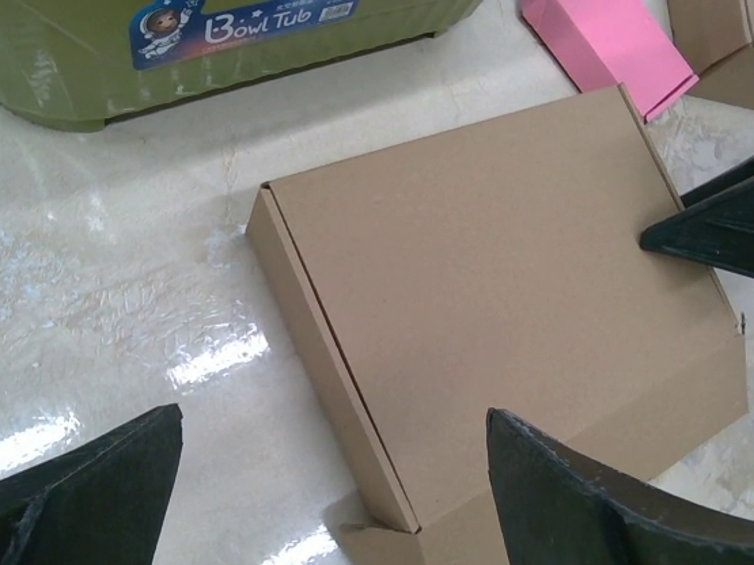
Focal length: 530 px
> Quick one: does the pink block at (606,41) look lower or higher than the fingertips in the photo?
Higher.
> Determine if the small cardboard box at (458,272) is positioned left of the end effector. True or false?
False.
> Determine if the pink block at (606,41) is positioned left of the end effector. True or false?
False.
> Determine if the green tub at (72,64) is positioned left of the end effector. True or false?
True.
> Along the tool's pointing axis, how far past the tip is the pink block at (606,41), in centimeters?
34.9
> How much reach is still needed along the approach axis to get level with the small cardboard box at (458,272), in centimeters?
12.9
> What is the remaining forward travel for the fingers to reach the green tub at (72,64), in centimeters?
15.5
